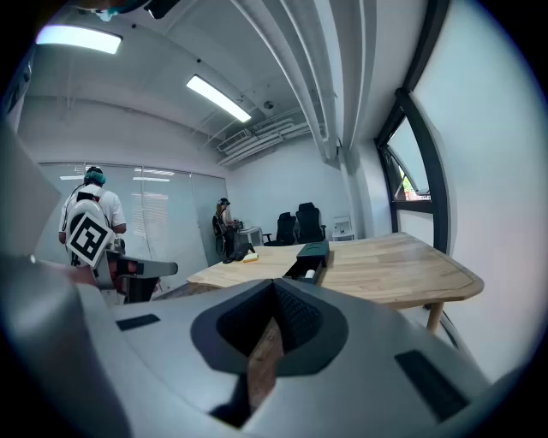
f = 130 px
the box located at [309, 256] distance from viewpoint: 0.63 metres
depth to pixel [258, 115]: 2.62 metres
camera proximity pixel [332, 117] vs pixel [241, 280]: pixel [241, 280]
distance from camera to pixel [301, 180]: 2.94 metres
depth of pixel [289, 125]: 2.45 metres
